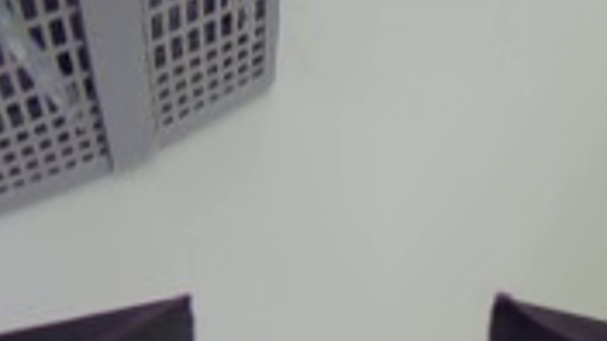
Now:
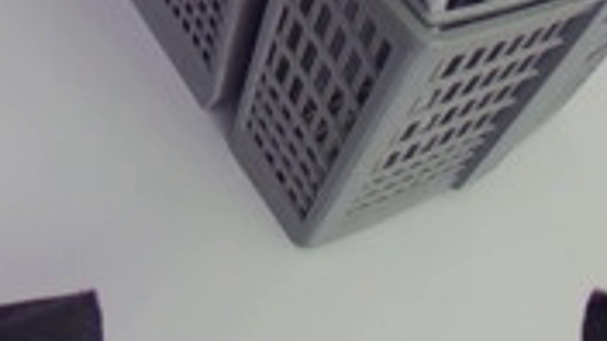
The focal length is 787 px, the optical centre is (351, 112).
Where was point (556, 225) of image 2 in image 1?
[371, 285]
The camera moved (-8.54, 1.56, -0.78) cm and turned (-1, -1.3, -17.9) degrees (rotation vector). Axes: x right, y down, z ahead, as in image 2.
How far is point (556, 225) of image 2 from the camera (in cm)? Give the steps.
Match in image 1: (371, 285)
Lens distortion: too large to triangulate
Depth by eye ≈ 29.6 cm
